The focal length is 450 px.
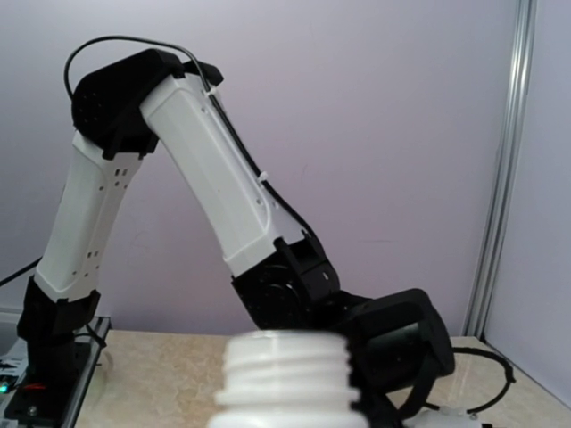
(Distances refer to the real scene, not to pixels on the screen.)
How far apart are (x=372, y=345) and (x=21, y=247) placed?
66.8cm

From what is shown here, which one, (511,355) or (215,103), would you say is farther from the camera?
(511,355)

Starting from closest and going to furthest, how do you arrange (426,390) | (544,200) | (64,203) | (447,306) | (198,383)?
1. (426,390)
2. (64,203)
3. (198,383)
4. (544,200)
5. (447,306)

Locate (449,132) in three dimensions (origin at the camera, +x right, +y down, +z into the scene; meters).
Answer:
(0.325, -0.158, 0.842)

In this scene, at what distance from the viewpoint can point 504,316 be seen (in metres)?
0.860

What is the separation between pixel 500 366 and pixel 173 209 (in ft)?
2.101

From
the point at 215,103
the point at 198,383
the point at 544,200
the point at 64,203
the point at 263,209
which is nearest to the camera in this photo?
the point at 263,209

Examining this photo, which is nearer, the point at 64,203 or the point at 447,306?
the point at 64,203

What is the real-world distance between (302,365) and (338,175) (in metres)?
0.748

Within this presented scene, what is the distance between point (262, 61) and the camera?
0.748 m

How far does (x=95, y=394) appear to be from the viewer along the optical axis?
0.543 metres

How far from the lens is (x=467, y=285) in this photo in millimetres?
922

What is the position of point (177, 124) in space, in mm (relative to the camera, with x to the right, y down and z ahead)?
(-87, -76, 374)

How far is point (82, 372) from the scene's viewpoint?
1.894ft

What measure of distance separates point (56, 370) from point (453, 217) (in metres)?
0.750

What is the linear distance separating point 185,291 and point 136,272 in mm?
91

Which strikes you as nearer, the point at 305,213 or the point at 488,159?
the point at 305,213

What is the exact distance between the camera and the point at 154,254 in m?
0.775

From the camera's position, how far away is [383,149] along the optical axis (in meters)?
0.820

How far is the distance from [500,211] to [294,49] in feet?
1.711

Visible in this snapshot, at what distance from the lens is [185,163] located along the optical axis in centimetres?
37.5

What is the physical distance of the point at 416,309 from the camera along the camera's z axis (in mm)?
315

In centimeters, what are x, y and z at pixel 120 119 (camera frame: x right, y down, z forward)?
(-14.3, -8.5, 39.1)
